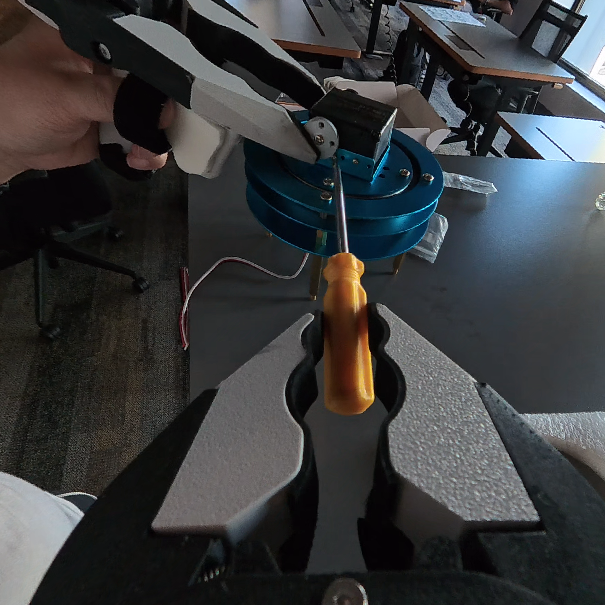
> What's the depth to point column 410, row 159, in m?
~0.239 m
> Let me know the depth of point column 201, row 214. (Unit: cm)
~30.5 cm
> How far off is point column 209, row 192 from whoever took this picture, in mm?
~325 mm
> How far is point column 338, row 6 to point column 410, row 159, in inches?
~255.7 in
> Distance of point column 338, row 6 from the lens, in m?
~5.462 m
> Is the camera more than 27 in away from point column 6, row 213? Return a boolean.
True
